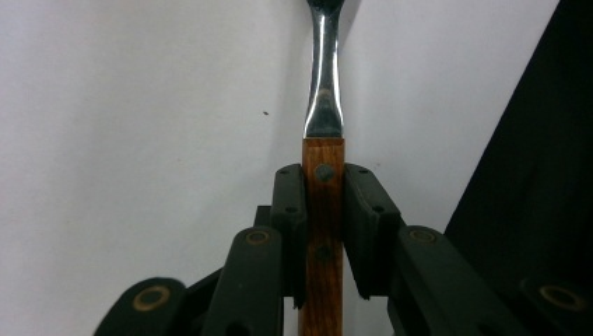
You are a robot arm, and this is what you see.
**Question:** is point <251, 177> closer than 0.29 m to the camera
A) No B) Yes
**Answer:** B

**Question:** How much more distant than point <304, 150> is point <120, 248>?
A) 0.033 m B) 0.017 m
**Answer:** A

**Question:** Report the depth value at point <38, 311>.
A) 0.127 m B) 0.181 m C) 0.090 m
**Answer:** A

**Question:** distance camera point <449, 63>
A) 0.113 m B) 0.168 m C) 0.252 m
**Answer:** A

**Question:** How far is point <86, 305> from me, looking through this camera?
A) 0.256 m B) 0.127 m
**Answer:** B

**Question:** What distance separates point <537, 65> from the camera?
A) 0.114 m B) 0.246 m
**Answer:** A

